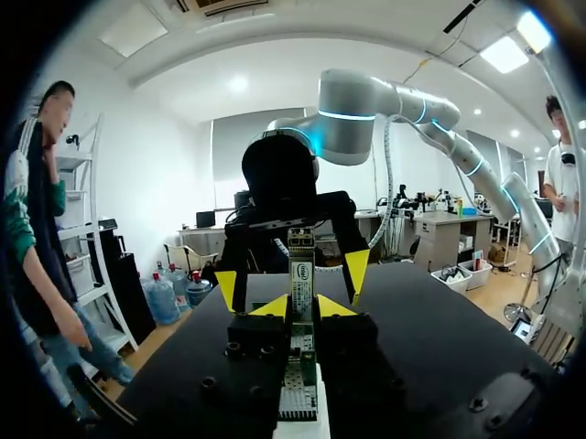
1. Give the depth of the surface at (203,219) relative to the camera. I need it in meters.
2.523m
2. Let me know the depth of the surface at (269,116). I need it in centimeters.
285.9cm
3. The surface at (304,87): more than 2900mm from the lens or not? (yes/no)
no
